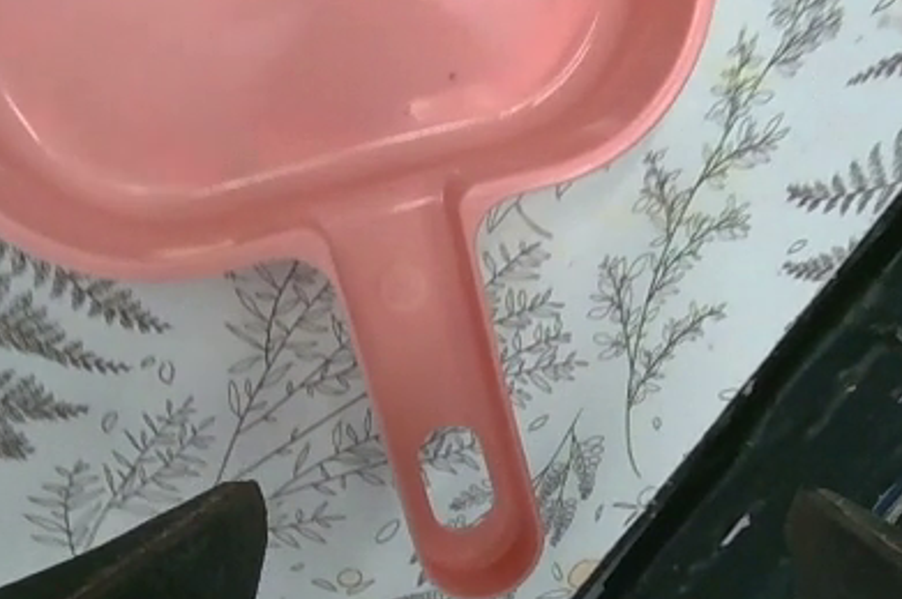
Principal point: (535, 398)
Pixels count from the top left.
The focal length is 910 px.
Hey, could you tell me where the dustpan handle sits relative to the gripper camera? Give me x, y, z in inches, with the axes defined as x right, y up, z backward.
[-0.9, 0.9, -6.7]
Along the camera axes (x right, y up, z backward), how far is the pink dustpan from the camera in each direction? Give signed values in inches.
[-2.6, 2.5, -6.5]
